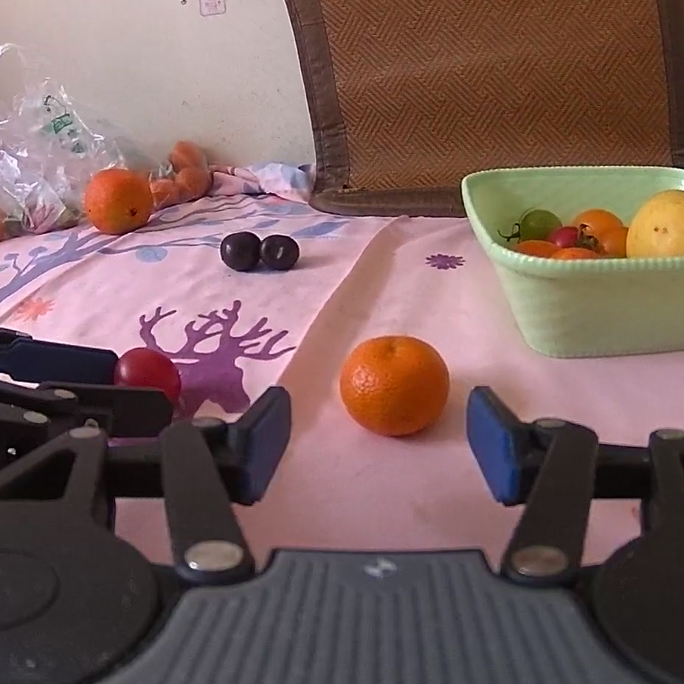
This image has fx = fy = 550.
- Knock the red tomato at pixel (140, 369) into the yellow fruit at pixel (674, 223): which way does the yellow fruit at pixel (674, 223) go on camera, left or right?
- Right
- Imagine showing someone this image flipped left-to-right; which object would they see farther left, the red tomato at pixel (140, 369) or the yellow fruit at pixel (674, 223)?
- The yellow fruit
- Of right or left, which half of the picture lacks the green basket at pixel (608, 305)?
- Left
